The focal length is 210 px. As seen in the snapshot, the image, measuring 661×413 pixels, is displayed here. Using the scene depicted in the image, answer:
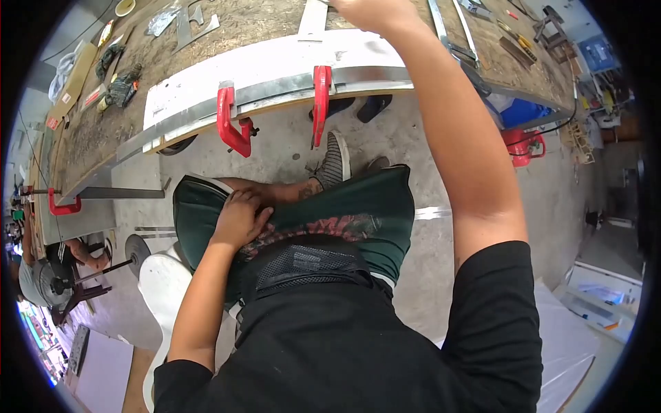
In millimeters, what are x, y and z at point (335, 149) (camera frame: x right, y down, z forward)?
(19, -174, 601)

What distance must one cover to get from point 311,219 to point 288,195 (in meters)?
0.14

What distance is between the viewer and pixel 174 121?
0.23m

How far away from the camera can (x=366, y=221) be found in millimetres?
458

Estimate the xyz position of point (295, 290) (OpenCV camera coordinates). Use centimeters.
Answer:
(-4.8, 11.8, 28.9)

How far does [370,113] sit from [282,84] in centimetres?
91.6

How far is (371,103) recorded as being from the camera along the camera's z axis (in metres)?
1.02

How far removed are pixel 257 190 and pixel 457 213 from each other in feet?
1.42

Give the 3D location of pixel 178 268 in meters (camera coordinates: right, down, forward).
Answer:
(-0.560, 0.222, 0.626)

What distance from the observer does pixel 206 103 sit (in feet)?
0.74

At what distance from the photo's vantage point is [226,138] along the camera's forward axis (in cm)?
22.4

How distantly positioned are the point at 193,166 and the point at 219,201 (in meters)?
0.79

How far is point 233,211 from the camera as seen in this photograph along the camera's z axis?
38.6cm

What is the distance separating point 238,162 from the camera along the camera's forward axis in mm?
1013

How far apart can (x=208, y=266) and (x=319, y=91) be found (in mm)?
326

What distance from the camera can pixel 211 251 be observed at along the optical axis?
0.34 m

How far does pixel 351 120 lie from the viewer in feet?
3.37

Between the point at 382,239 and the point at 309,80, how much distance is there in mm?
348
